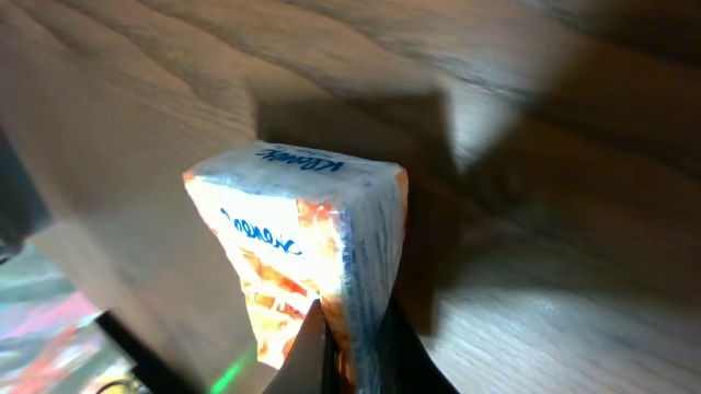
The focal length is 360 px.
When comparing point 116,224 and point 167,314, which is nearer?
point 116,224

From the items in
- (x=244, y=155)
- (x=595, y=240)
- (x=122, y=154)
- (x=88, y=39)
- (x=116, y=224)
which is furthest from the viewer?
(x=116, y=224)

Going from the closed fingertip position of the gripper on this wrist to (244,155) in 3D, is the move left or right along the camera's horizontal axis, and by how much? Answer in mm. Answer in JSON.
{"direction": "left", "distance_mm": 25}

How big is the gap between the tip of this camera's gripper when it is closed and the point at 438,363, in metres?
0.03

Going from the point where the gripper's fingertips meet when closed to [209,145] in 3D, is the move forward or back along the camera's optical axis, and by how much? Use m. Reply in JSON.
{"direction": "forward", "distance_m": 0.024}

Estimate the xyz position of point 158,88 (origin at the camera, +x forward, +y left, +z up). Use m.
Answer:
(0.121, 0.065, 0.037)

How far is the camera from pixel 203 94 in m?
0.11

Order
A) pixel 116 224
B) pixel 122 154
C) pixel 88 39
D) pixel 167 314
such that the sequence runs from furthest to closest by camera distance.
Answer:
pixel 167 314
pixel 116 224
pixel 122 154
pixel 88 39

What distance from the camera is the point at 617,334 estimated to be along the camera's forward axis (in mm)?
66

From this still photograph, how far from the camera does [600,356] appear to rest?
0.231 ft

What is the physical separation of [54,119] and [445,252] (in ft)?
0.78

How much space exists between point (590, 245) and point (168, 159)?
0.467ft

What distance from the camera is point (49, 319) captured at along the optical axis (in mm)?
785

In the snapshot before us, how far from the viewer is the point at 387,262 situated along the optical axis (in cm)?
7.0

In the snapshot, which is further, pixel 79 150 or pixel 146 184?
pixel 79 150

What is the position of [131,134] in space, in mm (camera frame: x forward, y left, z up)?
(152, 93, 26)

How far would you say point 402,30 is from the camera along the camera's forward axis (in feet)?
0.21

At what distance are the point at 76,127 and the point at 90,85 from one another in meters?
0.05

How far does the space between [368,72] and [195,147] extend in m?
0.08

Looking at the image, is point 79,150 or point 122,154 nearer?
point 122,154

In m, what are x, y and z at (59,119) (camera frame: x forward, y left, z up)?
(0.200, 0.164, 0.043)

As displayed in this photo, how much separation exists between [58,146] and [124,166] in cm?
9.3

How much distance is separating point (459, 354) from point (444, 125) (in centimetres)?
6.4

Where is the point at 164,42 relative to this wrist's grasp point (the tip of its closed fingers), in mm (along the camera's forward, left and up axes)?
(11, 55, 81)

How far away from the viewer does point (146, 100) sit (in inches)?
5.13

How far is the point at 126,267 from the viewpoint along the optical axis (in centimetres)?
28.0

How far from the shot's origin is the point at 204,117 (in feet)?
0.37
